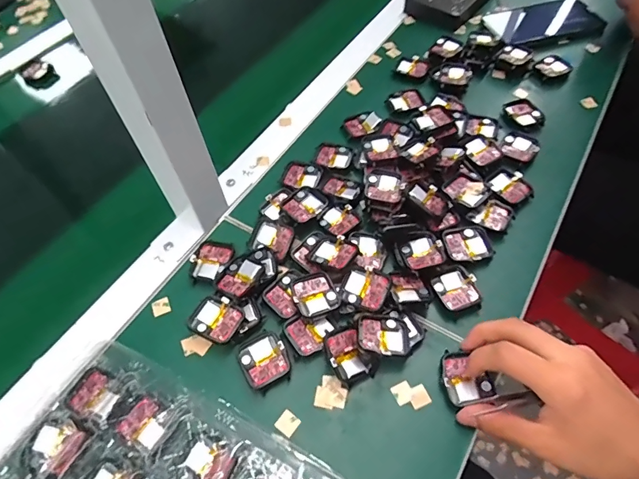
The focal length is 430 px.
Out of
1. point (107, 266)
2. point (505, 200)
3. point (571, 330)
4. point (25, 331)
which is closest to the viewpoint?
point (505, 200)

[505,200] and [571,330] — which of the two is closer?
[505,200]

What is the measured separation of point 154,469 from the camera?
0.307m

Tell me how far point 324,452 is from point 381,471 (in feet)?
0.144

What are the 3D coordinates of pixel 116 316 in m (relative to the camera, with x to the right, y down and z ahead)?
(-0.185, 0.070, 0.388)

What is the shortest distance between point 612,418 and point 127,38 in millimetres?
396

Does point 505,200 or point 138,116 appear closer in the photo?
point 138,116

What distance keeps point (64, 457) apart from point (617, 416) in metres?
0.387

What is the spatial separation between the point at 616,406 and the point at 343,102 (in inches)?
16.59

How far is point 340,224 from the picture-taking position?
1.402ft

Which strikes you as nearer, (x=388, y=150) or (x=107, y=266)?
(x=388, y=150)

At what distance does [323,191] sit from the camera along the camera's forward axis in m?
0.441

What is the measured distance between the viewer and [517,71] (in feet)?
1.807

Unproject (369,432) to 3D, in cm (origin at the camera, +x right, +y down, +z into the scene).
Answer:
(3.8, 14.9, 32.9)

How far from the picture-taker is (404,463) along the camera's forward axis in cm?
31.6

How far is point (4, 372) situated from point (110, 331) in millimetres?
318

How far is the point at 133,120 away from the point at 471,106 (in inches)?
15.55

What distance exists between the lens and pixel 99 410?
0.331 metres

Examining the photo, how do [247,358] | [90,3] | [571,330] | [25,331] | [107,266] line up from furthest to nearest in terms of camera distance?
[571,330], [107,266], [25,331], [247,358], [90,3]

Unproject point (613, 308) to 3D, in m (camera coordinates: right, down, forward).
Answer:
(0.811, 0.189, 1.173)

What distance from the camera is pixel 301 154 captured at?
48.4cm

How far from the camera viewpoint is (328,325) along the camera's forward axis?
1.212 feet

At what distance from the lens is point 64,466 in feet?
1.022
